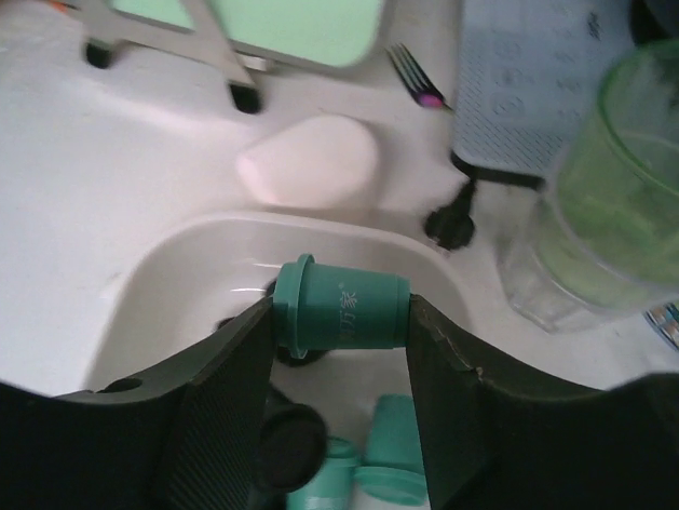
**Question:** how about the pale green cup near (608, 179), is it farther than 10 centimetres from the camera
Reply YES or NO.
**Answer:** YES

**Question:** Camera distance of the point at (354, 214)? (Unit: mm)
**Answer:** 249 millimetres

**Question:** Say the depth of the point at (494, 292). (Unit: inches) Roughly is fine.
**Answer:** 10 inches

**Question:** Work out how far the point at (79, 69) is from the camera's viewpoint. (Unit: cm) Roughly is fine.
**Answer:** 33 centimetres

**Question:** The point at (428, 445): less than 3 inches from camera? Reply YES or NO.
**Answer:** NO

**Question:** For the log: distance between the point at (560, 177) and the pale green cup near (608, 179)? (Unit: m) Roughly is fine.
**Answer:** 0.03 metres

